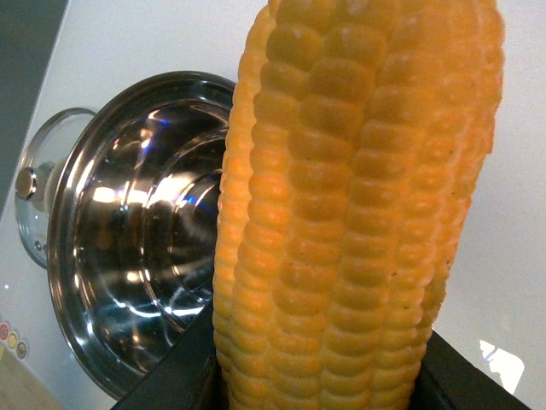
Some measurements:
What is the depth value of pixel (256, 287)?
6.1 centimetres
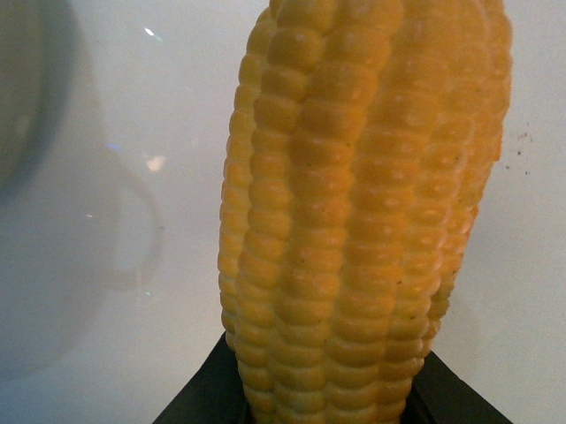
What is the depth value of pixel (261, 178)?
6.0 centimetres
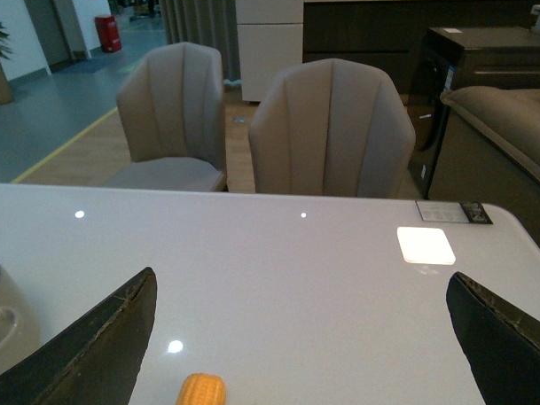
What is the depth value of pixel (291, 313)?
52.9 centimetres
